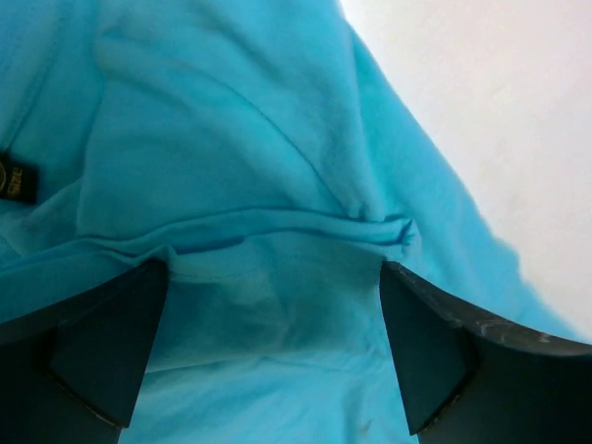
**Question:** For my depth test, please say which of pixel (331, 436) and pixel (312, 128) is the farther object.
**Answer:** Pixel (331, 436)

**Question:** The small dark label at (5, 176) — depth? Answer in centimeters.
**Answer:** 11.6cm

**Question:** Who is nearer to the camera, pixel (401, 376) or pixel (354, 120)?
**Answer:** Pixel (401, 376)

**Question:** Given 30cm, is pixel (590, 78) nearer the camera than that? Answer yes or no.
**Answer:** Yes

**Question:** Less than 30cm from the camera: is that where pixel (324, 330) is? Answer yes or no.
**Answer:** Yes

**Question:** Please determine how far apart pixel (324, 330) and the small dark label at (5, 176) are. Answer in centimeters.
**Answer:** 12.9cm

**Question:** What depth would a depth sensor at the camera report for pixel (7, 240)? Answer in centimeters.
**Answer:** 12.3cm

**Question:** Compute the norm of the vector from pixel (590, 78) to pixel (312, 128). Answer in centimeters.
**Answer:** 15.6cm

